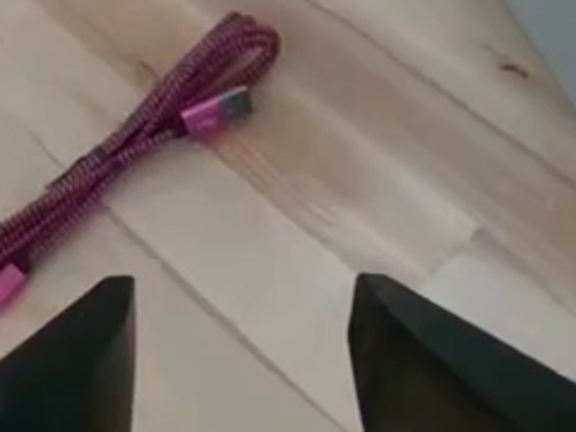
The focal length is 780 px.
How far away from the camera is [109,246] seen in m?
0.299

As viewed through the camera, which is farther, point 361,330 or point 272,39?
point 272,39

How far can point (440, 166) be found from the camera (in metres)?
0.307

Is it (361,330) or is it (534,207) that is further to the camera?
(534,207)

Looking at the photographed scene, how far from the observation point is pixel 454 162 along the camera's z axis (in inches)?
12.08

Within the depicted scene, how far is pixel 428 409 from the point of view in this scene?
0.082m

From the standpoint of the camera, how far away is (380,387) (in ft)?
0.311

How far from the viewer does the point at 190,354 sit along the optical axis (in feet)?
0.940

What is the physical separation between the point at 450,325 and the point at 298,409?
199mm

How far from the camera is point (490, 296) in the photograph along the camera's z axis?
0.957ft

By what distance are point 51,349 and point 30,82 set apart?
26.8 centimetres

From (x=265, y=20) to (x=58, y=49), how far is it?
0.297 ft

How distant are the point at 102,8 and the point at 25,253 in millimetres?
115

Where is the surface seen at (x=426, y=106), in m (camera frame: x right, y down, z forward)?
(0.053, -0.043, 0.314)

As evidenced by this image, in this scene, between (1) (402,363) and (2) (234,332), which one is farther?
(2) (234,332)

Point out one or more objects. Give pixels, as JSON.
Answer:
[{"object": "maroon-red cable", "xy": [102, 174]}]

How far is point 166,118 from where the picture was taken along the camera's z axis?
0.995 ft

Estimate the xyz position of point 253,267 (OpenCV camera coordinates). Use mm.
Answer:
(-14, 19, 296)
